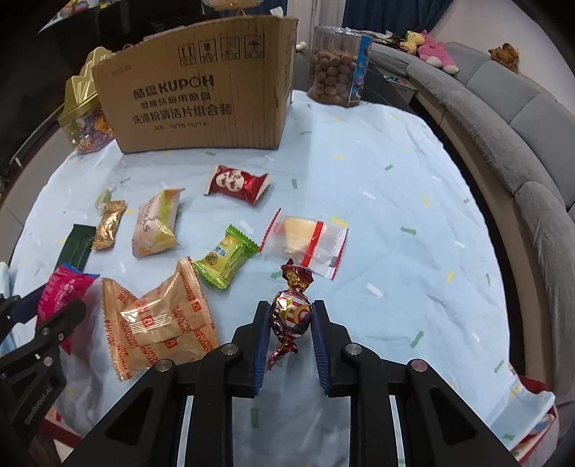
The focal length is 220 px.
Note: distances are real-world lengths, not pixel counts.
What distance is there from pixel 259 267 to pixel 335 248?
0.191ft

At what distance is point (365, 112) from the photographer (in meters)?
0.300

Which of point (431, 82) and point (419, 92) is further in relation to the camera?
point (419, 92)

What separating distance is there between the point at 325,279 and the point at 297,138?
0.179 metres

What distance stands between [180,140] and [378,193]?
0.757 ft

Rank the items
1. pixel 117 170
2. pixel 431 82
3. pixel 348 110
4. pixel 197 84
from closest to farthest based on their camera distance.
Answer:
pixel 197 84
pixel 117 170
pixel 348 110
pixel 431 82

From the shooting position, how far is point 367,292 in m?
0.151

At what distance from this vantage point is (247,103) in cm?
17.8

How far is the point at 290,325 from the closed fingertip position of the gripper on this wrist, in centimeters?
2.4

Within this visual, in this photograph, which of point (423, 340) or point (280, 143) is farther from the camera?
point (280, 143)

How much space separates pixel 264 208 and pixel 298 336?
0.114 meters

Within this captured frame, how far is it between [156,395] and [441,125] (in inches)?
56.32

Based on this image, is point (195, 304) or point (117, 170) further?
point (117, 170)

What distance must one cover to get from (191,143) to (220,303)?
0.634ft

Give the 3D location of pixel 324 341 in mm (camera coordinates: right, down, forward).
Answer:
(13, 37, 81)

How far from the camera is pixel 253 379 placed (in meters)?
0.062

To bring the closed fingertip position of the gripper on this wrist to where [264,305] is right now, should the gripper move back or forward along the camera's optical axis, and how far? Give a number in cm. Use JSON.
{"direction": "back", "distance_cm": 1.8}

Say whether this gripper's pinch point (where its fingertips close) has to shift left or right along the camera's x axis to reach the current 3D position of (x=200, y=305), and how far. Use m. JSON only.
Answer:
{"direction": "left", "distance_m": 0.055}

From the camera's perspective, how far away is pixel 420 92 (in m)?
1.041

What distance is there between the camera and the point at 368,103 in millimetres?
324

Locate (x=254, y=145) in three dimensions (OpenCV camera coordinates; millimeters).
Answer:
(-41, -113, 225)

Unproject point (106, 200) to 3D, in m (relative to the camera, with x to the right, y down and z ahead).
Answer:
(-0.209, -0.053, 0.182)

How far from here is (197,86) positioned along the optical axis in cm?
15.8

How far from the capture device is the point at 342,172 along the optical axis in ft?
0.706

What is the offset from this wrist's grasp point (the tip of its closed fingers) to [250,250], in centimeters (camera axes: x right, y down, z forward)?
(-3.0, -3.4, 2.7)

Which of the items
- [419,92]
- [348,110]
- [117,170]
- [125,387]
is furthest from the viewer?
[419,92]

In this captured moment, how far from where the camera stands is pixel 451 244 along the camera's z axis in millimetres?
175
